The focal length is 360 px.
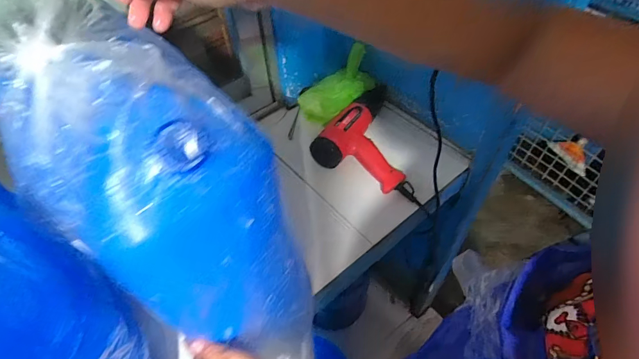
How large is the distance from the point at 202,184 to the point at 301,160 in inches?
21.12

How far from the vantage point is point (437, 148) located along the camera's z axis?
78.6cm

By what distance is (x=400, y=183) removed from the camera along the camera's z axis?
71.0 cm

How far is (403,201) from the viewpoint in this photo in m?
0.702

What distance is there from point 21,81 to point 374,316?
1.368 meters

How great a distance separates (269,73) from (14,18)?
1.712ft

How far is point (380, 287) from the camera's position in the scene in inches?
56.14

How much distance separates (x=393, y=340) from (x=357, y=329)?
14.8 cm

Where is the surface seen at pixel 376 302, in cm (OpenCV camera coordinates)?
(22.3, 48.3, 143.3)

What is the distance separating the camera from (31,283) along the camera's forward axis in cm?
31.9

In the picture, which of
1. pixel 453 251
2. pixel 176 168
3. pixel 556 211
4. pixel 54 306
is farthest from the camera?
pixel 556 211

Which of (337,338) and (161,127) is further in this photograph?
(337,338)

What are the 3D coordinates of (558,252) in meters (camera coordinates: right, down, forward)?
(0.183, 0.056, 0.279)

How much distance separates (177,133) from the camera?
248 millimetres

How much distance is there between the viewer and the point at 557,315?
23.1 cm

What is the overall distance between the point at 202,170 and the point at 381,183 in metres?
0.506

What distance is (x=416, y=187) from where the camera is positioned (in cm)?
72.0

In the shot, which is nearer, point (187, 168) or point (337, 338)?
point (187, 168)

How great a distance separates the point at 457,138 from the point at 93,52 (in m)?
0.687

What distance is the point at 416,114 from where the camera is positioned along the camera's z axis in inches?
32.96

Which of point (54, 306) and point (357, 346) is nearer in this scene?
point (54, 306)

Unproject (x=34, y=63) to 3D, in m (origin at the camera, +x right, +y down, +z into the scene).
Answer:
(-0.240, -0.098, 0.307)

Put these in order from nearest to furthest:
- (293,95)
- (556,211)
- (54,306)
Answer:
1. (54,306)
2. (293,95)
3. (556,211)
